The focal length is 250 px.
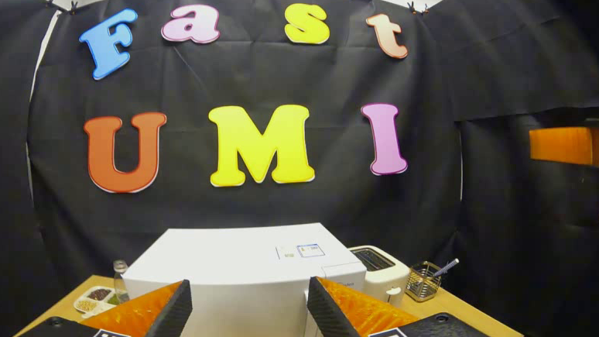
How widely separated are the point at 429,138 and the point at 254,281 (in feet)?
2.936

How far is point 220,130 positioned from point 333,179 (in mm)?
412

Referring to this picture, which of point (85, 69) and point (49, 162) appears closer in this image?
point (49, 162)

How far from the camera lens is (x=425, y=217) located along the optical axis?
90.5 cm

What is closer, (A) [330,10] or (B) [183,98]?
(B) [183,98]

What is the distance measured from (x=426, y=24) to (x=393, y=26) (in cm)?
18.7

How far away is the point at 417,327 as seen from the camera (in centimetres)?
7.5

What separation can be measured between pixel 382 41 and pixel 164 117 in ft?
3.021

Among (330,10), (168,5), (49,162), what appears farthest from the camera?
(330,10)

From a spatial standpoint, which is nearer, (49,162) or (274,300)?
(274,300)

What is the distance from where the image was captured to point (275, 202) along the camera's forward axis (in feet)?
2.560

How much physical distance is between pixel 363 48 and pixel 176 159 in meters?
0.852

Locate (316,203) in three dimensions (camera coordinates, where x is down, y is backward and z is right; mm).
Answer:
(131, -817, 60)

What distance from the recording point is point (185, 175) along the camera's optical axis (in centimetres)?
69.7

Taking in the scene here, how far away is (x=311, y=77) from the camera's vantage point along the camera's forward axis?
0.824 meters

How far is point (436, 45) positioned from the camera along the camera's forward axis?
2.813 ft

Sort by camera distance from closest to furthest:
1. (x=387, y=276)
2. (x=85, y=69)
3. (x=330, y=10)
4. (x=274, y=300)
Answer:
(x=274, y=300) → (x=387, y=276) → (x=85, y=69) → (x=330, y=10)

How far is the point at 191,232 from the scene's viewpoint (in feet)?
1.632

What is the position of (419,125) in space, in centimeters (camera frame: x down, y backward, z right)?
(-19.1, -89.8, 48.9)

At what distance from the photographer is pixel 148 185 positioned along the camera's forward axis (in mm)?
652

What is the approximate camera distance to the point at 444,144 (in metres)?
0.899

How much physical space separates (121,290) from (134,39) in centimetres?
90.8

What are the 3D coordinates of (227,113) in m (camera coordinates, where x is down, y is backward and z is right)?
(-0.201, -0.745, -0.223)
